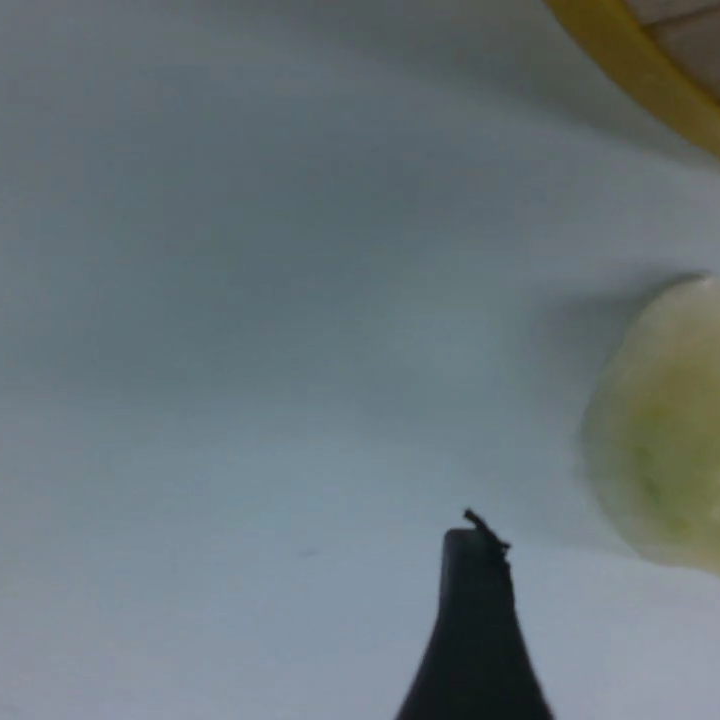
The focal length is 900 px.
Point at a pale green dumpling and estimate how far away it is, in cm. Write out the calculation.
Pixel: (687, 451)
Endpoints: (653, 301), (714, 573)
Apparent span = sqrt((714 - 653)**2 + (573 - 301)**2) = 279 px
Actual span ~ 5.3 cm
Depth = focal length * actual span / apparent span = 900 * 5.3 / 279 = 17.1 cm
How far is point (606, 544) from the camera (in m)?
0.173
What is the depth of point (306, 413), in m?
0.152
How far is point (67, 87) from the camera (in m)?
0.134
